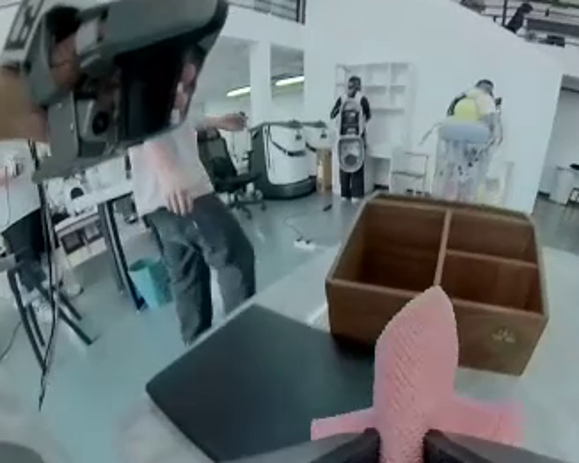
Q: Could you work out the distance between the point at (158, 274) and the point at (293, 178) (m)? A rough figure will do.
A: The segment joining the point at (158, 274) and the point at (293, 178) has a length of 2.42 metres.
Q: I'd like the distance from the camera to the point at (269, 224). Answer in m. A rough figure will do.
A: From the look of it, the point at (269, 224) is 3.01 metres from the camera.
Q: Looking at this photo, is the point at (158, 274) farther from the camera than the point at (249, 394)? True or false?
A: true
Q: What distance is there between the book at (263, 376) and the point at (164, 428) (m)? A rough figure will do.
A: The distance from the book at (263, 376) to the point at (164, 428) is 0.09 metres.
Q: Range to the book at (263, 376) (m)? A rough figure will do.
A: In this image, the depth of the book at (263, 376) is roughly 0.22 metres.
